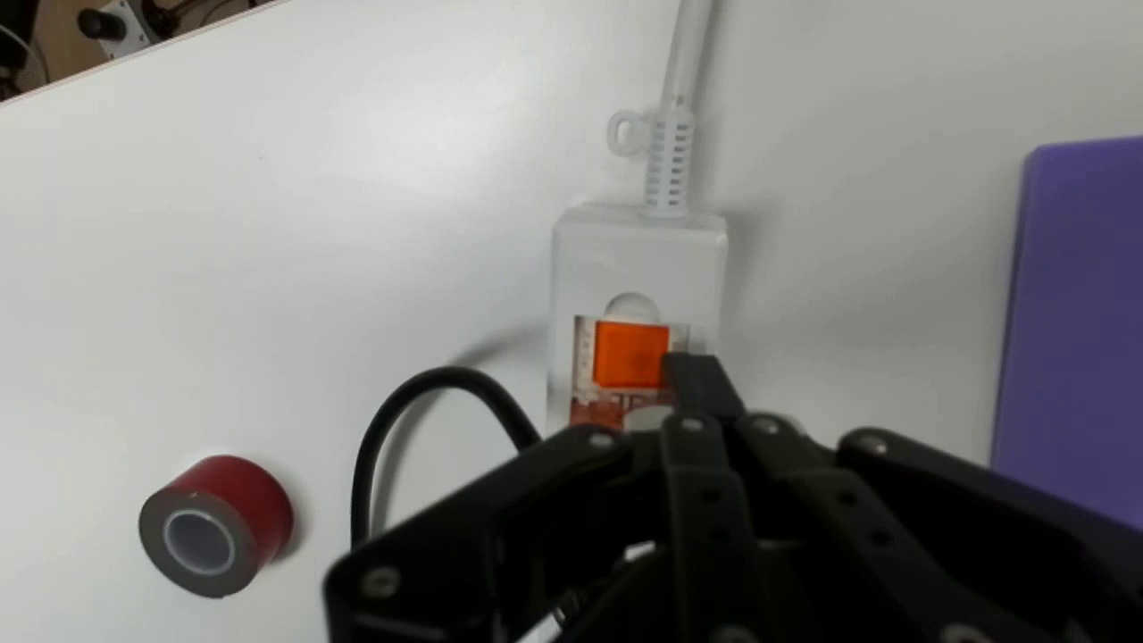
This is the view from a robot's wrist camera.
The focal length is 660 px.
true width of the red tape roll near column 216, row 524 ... 2.1 inches.
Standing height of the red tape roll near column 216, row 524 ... 1.0 inches.
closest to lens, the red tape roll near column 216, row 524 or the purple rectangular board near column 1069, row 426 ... The purple rectangular board.
